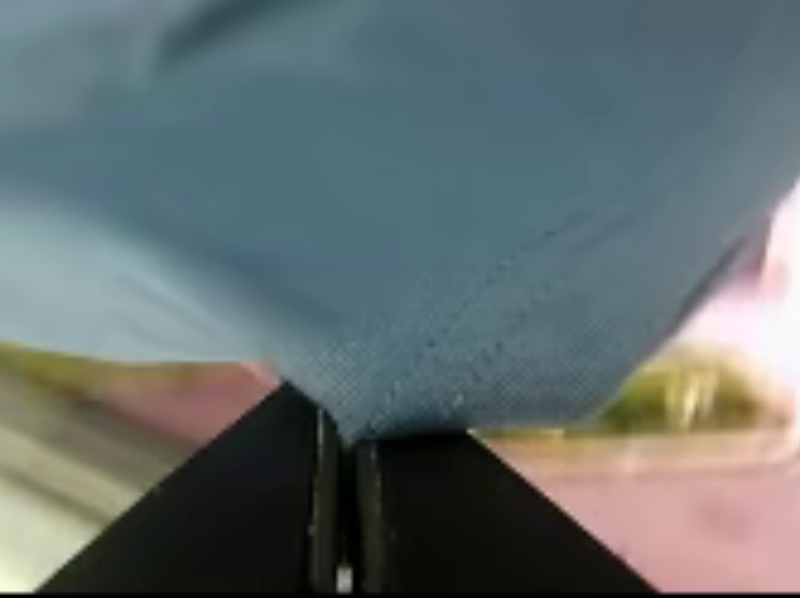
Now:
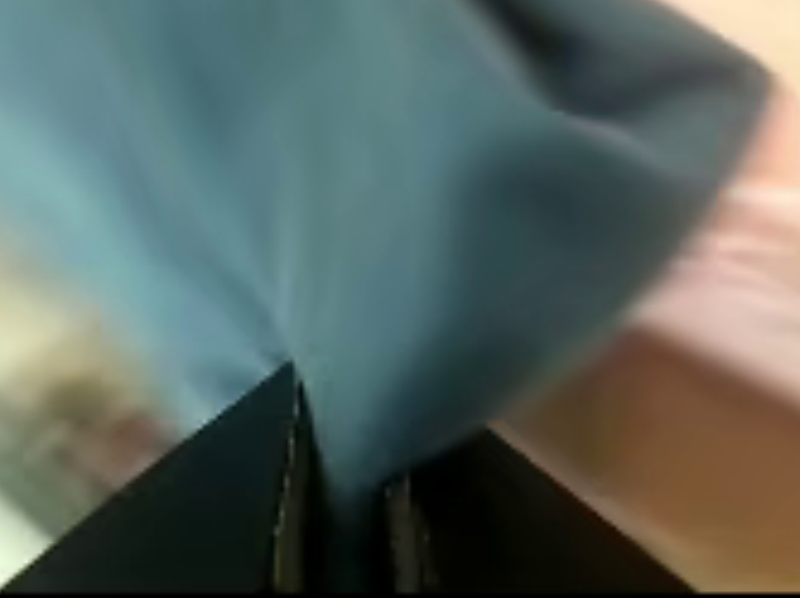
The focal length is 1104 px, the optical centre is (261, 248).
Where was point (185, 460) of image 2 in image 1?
on the gripper
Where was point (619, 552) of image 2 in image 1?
on the gripper
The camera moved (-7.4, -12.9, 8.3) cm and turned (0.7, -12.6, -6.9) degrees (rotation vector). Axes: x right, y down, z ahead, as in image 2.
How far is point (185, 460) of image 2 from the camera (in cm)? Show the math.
Same point in image 1: it moves with the camera, so can't triangulate
Estimated depth ≈ 13.3 cm
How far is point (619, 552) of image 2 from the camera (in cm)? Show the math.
Same point in image 1: it moves with the camera, so can't triangulate
Estimated depth ≈ 10.9 cm
